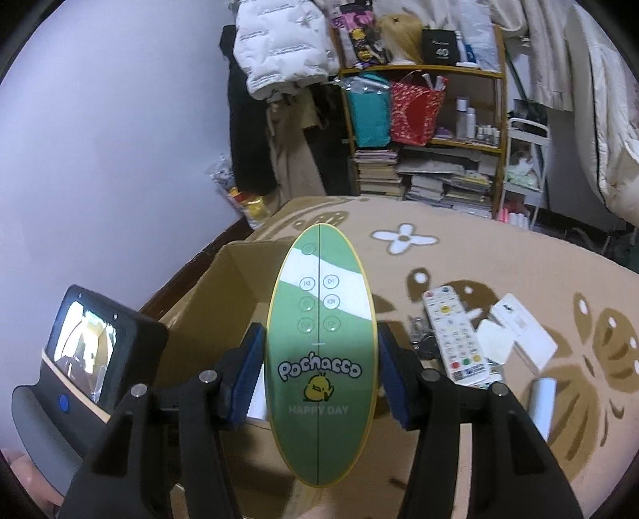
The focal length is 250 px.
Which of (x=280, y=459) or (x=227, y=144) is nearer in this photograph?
(x=280, y=459)

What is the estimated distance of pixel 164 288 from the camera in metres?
0.995

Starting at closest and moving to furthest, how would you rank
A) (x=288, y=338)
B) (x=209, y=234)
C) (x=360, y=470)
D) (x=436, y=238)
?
(x=288, y=338), (x=360, y=470), (x=436, y=238), (x=209, y=234)

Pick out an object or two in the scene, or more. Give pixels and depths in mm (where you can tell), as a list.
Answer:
- cluttered shelf (423, 132): 778 mm
- white remote control (455, 335): 221 mm
- cardboard box (224, 280): 269 mm
- patterned beige blanket (539, 272)
- white cylinder (541, 403)

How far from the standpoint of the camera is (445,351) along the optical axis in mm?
212

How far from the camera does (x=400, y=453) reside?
171 mm

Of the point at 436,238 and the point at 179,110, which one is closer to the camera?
the point at 436,238

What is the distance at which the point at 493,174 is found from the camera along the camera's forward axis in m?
0.828

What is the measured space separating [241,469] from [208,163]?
118.4 centimetres

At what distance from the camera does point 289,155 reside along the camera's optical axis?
102.2 cm

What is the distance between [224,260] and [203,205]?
0.975 m

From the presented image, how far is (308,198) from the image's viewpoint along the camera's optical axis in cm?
61.7

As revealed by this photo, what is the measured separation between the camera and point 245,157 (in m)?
0.951

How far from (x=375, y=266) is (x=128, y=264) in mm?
1021

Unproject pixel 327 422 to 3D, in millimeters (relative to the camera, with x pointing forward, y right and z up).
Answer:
(91, 4, -68)

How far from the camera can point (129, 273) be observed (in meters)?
0.838

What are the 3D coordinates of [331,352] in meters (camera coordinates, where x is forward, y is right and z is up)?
(0.107, 0.005, -0.040)

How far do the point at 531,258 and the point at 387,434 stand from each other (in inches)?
14.16
